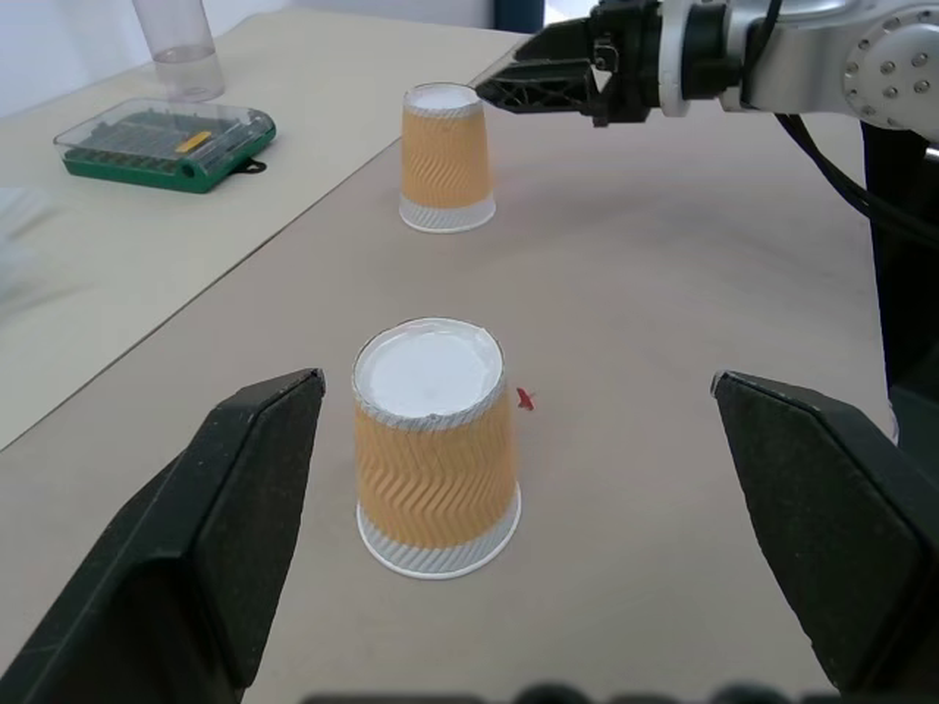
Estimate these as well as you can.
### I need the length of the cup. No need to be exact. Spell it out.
One hundred millimetres.

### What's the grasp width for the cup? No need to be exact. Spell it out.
Fifty-five millimetres.

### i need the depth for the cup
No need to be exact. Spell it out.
One hundred eighty-two millimetres.

